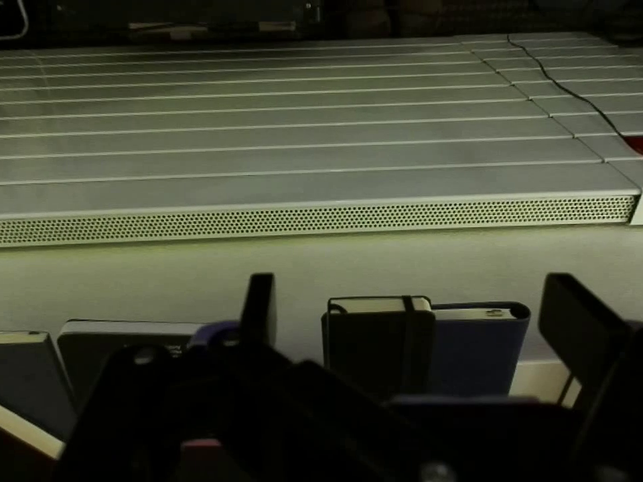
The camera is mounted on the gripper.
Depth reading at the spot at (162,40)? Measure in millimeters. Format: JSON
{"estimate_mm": 1119}
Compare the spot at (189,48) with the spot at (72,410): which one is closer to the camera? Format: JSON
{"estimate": "spot at (72,410)"}
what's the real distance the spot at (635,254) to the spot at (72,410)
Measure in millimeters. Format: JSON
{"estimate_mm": 557}
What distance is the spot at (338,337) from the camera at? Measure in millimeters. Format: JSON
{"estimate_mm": 317}
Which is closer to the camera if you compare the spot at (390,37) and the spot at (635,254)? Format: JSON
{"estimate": "spot at (635,254)"}
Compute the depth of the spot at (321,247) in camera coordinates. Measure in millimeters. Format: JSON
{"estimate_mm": 528}
